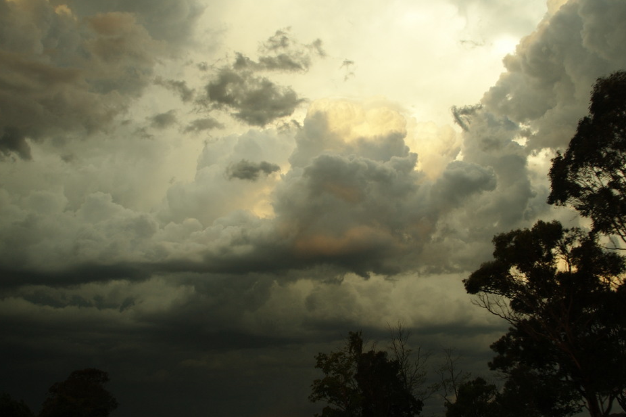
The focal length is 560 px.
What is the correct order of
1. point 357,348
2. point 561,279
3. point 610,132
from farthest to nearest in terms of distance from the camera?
point 357,348 → point 561,279 → point 610,132

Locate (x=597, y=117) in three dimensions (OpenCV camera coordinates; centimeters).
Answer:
(1596, -511, 3137)

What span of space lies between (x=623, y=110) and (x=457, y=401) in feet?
145

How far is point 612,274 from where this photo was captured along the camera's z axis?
112ft

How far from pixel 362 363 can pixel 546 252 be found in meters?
25.5

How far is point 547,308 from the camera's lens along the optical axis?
121ft

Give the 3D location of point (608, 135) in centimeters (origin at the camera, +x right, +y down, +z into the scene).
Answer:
(1607, -396, 3045)

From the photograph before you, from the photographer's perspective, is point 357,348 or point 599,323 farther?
point 357,348

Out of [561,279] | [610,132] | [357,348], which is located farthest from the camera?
[357,348]

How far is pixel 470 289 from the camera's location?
3934 cm

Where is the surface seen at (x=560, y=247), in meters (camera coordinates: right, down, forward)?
(16.06, 2.52, 36.42)

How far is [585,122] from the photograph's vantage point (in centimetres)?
3209

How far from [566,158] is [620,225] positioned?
4.80 metres

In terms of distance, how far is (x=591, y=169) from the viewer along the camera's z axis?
31.8 m

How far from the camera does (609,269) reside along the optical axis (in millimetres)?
34134

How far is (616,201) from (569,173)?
3082 mm

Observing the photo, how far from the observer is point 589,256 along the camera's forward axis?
3490 centimetres

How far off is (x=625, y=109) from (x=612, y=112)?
0.68m

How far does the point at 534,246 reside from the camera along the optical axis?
3697cm

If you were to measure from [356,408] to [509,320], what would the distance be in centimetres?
2243

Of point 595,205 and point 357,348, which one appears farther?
point 357,348

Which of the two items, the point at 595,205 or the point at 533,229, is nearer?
the point at 595,205

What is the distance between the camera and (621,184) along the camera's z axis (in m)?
30.5
